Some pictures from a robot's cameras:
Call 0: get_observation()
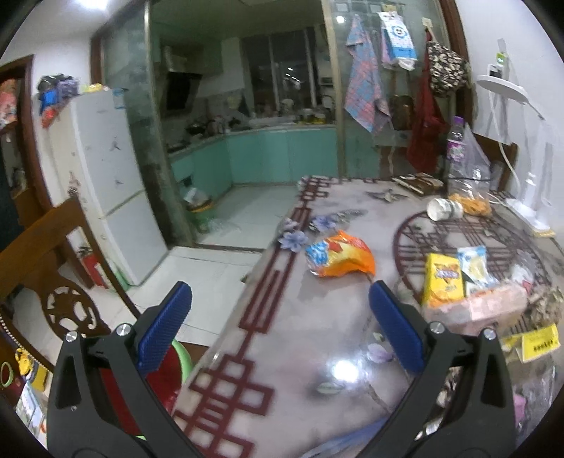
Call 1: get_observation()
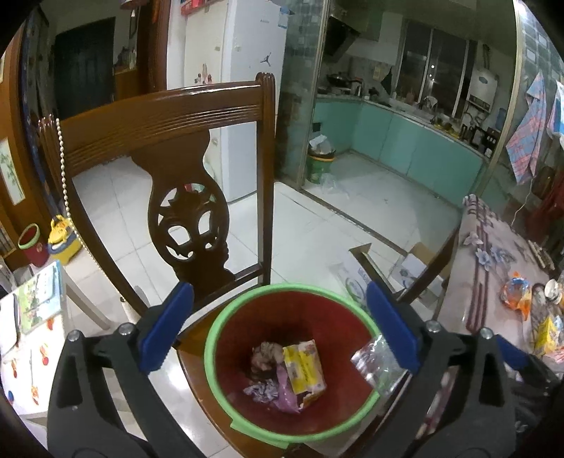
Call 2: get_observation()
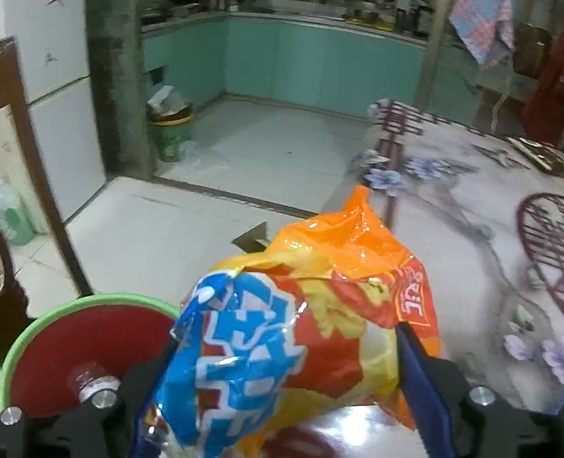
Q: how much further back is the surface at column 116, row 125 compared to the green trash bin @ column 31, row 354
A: The depth of the surface at column 116, row 125 minus the depth of the green trash bin @ column 31, row 354 comes out to 1343 millimeters.
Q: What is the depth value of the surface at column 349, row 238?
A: From the lens, the surface at column 349, row 238 is about 140 millimeters away.
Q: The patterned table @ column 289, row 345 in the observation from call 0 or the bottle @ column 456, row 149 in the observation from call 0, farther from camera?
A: Ranking the patterned table @ column 289, row 345 in the observation from call 0 and the bottle @ column 456, row 149 in the observation from call 0 by depth, the farther comes out as the bottle.
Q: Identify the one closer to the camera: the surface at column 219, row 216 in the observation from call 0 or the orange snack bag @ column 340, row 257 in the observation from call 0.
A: The nearer to the camera, of the surface at column 219, row 216 in the observation from call 0 and the orange snack bag @ column 340, row 257 in the observation from call 0, is the orange snack bag @ column 340, row 257 in the observation from call 0.
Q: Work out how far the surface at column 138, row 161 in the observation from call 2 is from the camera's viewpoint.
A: The depth of the surface at column 138, row 161 in the observation from call 2 is 1747 millimeters.
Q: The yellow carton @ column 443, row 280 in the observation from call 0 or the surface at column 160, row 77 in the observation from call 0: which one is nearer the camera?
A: The nearer to the camera, of the yellow carton @ column 443, row 280 in the observation from call 0 and the surface at column 160, row 77 in the observation from call 0, is the yellow carton @ column 443, row 280 in the observation from call 0.
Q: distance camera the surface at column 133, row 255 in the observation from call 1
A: Seen from the camera, the surface at column 133, row 255 in the observation from call 1 lies at a depth of 1131 millimeters.
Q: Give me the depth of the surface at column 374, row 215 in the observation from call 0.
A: The image puts the surface at column 374, row 215 in the observation from call 0 at a depth of 483 millimeters.
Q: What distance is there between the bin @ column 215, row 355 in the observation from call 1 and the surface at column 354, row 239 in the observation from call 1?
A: Measured point to point, the bin @ column 215, row 355 in the observation from call 1 and the surface at column 354, row 239 in the observation from call 1 are 1312 millimeters apart.
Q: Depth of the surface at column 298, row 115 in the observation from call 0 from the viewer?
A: The surface at column 298, row 115 in the observation from call 0 appears at a camera distance of 2696 millimeters.
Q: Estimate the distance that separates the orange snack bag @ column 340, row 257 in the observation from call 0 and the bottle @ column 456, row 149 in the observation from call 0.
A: The bottle @ column 456, row 149 in the observation from call 0 lies at a distance from the orange snack bag @ column 340, row 257 in the observation from call 0 of about 488 millimeters.
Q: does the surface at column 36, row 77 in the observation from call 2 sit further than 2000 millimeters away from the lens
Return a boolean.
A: False
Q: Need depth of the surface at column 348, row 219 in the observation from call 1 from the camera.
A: The surface at column 348, row 219 in the observation from call 1 has a depth from the camera of 1577 millimeters.
